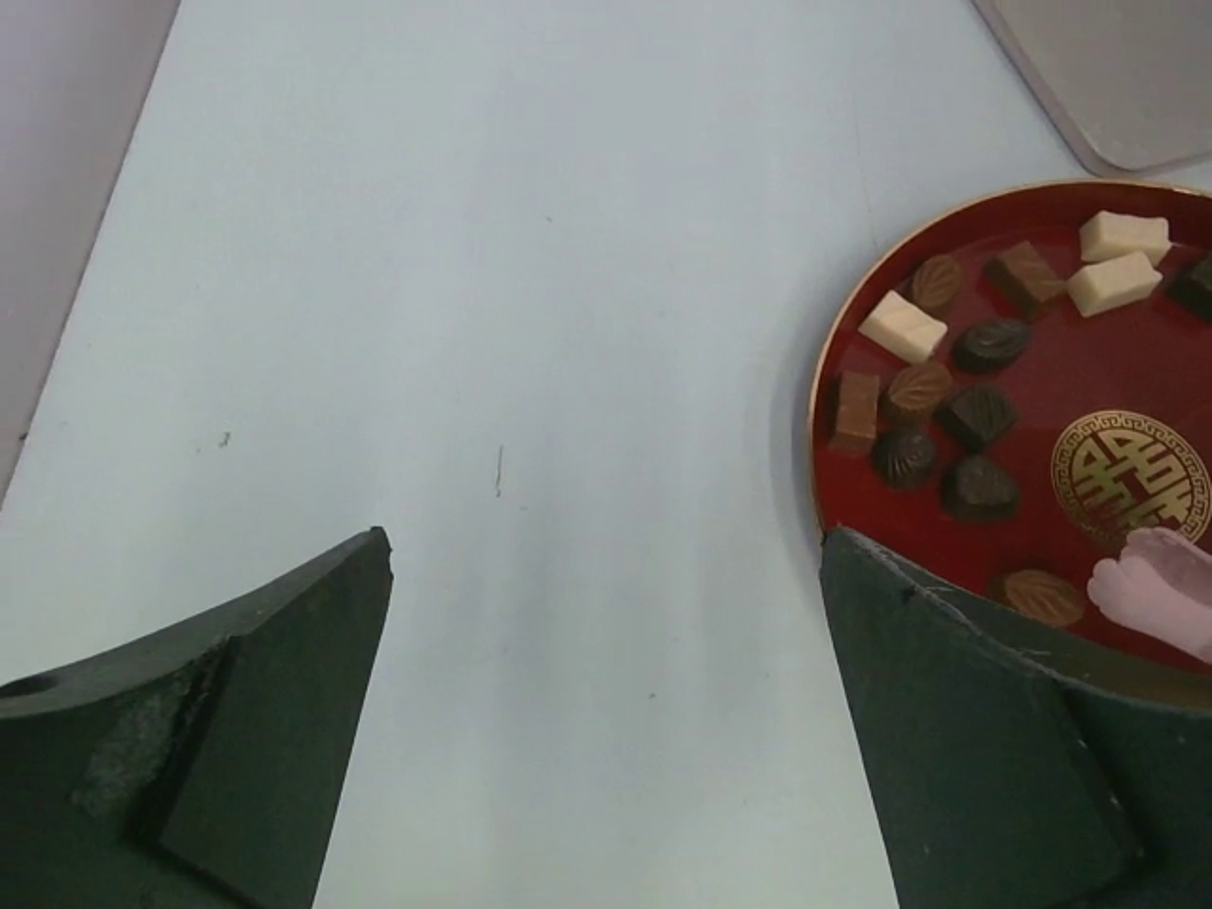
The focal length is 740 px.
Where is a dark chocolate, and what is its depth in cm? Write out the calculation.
Position in the image: (978, 491)
Edge pixels: (942, 488), (1017, 488)
Span in the image = 1017 - 942 = 75 px
Actual span: about 3.1 cm
Distance = focal length * actual span / span in the image = 740 * 3.1 / 75 = 30.6 cm
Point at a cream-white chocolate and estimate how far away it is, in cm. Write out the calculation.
Position in the image: (898, 326)
Edge pixels: (874, 310), (935, 348)
Span in the image = sqrt((935 - 874)^2 + (348 - 310)^2) = 72 px
Actual span: about 3.4 cm
Distance = focal length * actual span / span in the image = 740 * 3.4 / 72 = 34.9 cm
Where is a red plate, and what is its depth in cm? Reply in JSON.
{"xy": [1133, 360], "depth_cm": 35.5}
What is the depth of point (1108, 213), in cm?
37.0
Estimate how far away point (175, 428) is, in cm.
36.8
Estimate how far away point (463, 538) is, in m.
0.341
